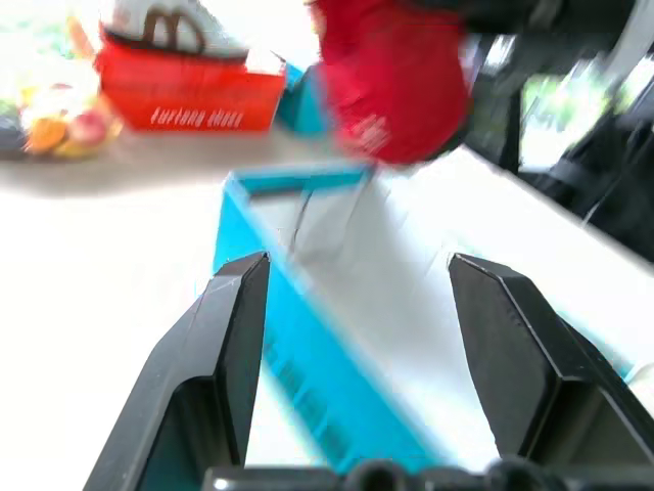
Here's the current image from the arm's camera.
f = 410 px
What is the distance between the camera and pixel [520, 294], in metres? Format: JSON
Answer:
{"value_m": 0.070}
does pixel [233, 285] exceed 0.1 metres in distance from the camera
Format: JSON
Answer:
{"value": false}
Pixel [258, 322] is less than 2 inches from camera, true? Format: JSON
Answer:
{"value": false}
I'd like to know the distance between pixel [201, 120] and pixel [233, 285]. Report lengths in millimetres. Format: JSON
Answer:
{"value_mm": 265}
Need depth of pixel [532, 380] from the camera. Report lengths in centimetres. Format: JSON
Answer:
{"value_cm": 6.5}
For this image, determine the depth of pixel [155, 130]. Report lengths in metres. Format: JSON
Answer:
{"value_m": 0.288}
